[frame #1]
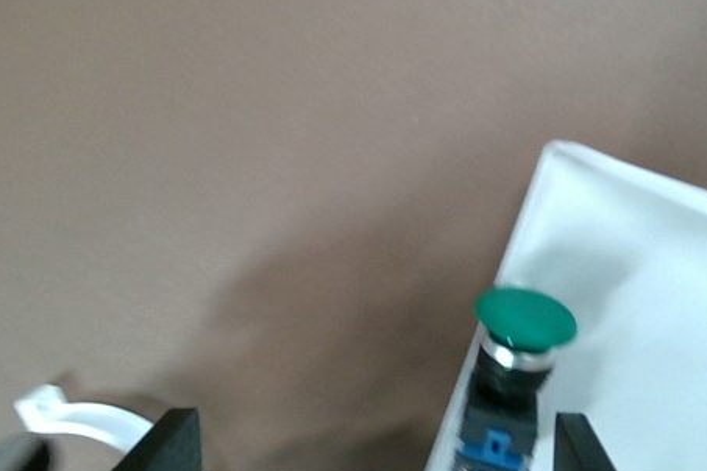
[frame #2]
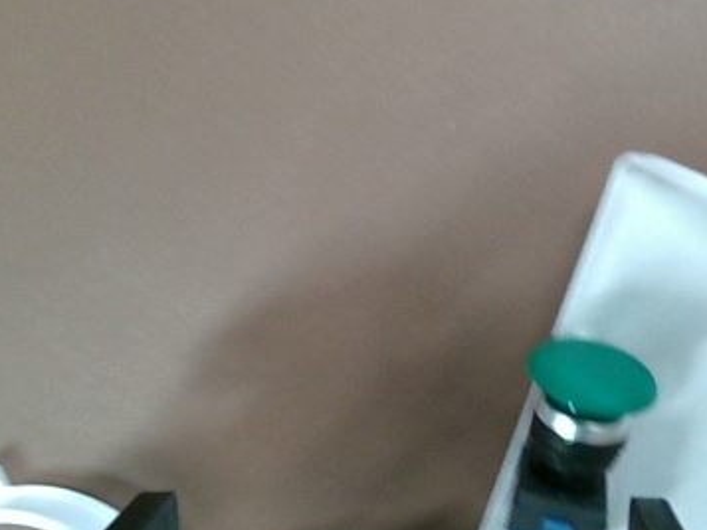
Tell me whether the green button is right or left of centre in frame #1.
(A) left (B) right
B
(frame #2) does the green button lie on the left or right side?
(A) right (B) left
A
